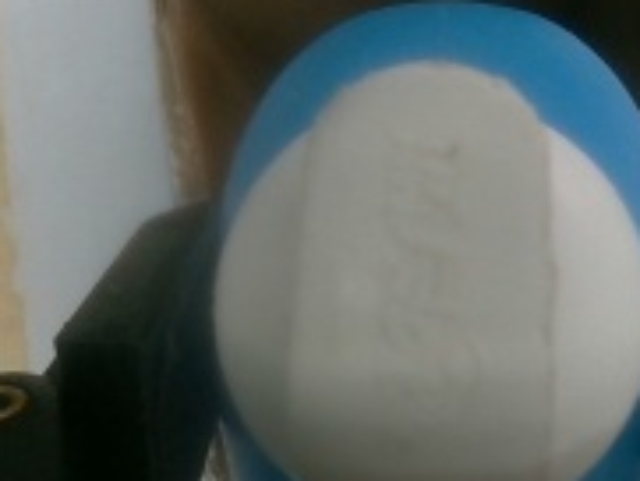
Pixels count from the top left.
Where in the image can you see the blue bottle?
=> column 440, row 323
Which one is closer up, the spot at column 620, row 33 or the spot at column 90, row 412?
=> The spot at column 90, row 412
